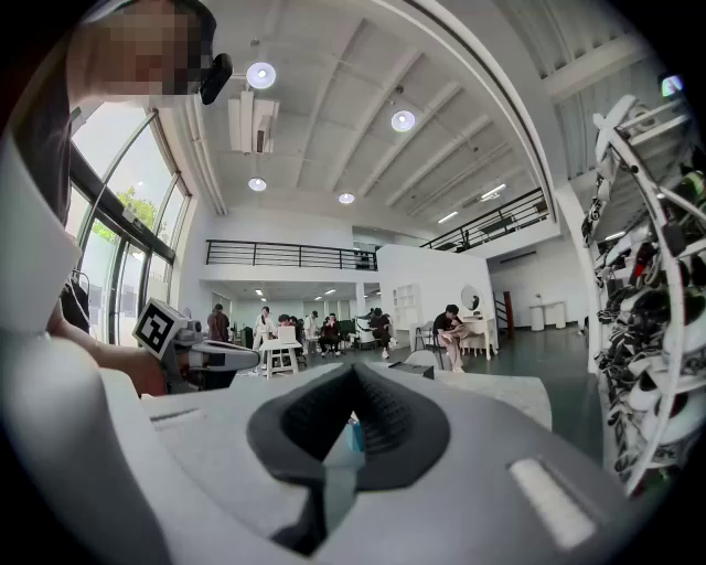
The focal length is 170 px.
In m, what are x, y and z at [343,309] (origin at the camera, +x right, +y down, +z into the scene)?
(-0.493, 1.385, 7.827)

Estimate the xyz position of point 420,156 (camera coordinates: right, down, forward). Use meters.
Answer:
(2.490, -4.636, 5.110)

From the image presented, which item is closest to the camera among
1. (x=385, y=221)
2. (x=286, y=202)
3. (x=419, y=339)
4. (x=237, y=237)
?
(x=419, y=339)

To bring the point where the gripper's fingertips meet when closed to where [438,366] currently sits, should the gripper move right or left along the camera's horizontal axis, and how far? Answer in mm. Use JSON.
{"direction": "right", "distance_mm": 656}

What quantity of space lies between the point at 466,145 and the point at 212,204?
899.9cm

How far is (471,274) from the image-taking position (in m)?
3.494

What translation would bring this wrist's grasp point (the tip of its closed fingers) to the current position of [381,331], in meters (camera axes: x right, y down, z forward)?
(0.755, 1.357, 4.333)

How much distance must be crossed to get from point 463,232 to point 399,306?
3724 mm

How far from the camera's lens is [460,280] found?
3727 mm

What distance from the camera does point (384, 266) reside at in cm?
636.4

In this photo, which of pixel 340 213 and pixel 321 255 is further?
pixel 340 213

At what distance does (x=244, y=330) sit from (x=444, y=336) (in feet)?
23.091

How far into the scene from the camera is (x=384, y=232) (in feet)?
25.863

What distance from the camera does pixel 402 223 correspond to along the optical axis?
7.950m

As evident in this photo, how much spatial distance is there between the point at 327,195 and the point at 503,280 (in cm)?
746.5

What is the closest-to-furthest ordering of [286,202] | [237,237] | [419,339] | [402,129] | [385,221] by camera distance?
1. [402,129]
2. [419,339]
3. [237,237]
4. [286,202]
5. [385,221]

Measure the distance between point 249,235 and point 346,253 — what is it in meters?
3.671

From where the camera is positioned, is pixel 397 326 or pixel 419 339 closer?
pixel 419 339

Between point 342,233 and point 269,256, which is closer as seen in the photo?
point 269,256

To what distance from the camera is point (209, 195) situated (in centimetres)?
400.2

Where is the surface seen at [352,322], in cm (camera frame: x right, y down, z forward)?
(-5.1, 140.2, 540.4)

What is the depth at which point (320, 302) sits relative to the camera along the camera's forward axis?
26.110ft

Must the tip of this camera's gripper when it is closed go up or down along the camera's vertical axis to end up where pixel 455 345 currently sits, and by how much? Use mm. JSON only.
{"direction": "down", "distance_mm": 1070}

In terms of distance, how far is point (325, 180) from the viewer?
603.4 centimetres

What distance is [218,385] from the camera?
0.215 meters

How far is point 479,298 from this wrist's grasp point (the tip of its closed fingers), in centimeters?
427.0

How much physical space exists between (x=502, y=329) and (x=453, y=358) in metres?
3.338
